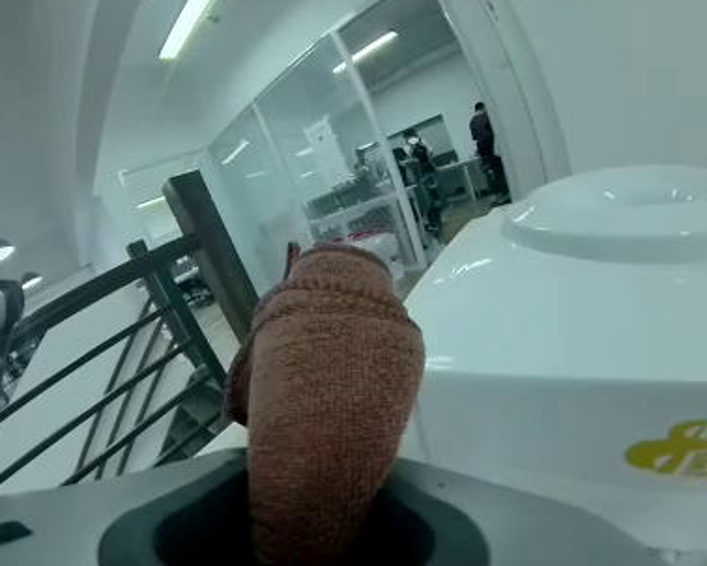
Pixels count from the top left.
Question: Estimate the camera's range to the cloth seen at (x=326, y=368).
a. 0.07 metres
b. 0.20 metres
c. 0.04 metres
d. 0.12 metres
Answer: a.

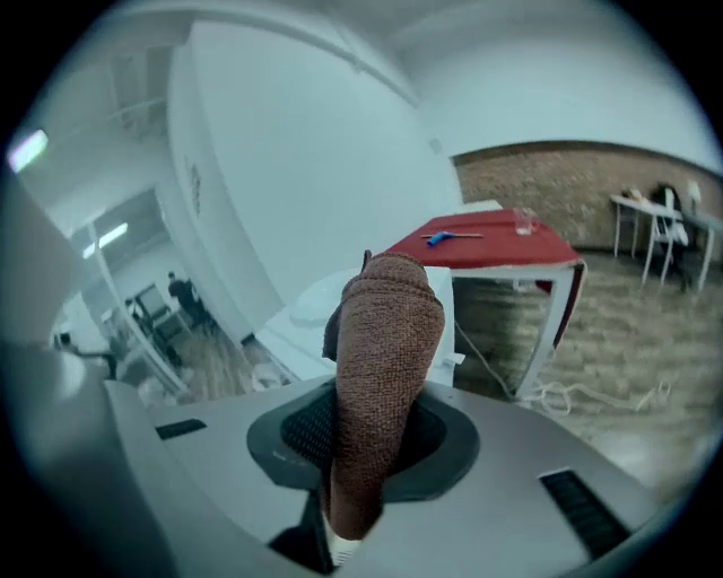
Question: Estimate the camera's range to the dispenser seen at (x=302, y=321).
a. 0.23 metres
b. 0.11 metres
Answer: a.

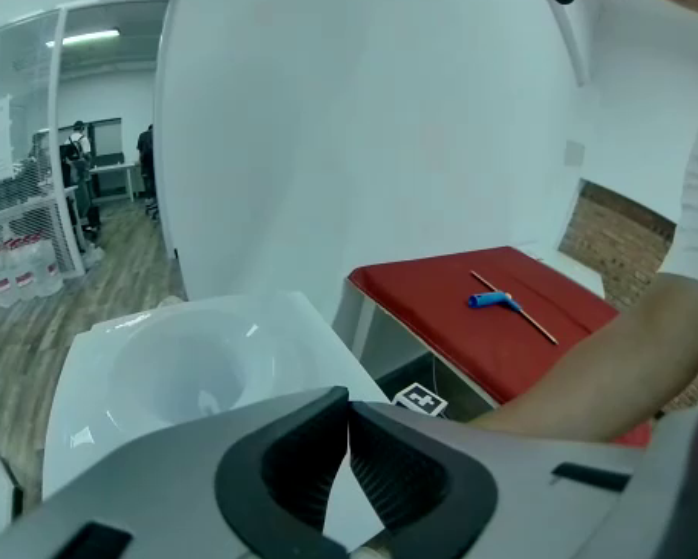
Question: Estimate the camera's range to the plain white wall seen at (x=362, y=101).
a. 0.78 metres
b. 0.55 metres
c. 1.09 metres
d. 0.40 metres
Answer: d.

